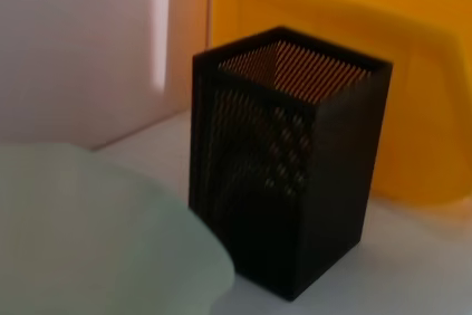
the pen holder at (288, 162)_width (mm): 98
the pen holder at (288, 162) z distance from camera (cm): 31.0
